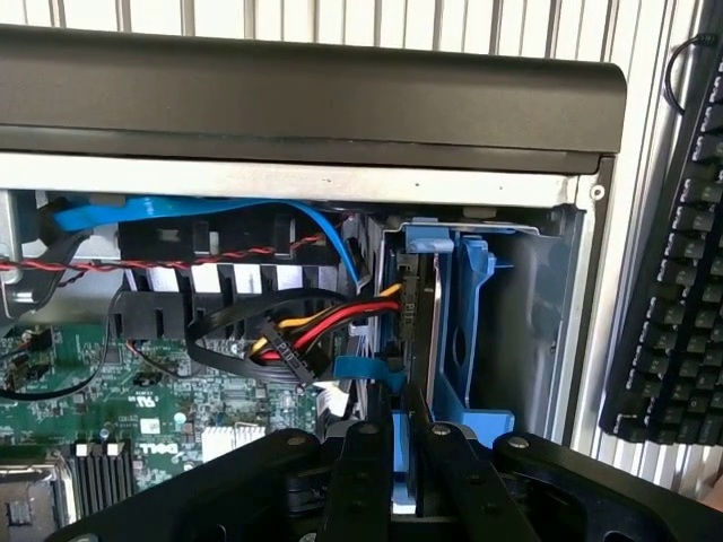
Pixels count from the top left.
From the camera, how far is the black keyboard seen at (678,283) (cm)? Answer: Roughly 30.6 centimetres.
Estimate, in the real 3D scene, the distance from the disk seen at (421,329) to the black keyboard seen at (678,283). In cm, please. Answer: Best guess: 23.8 centimetres.
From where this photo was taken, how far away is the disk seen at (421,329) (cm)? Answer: Depth: 17.3 centimetres.
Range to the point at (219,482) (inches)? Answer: The depth is 3.4 inches.
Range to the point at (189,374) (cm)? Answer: It's roughly 31.0 centimetres from the lens.
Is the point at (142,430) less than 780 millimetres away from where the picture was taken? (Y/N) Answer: Y
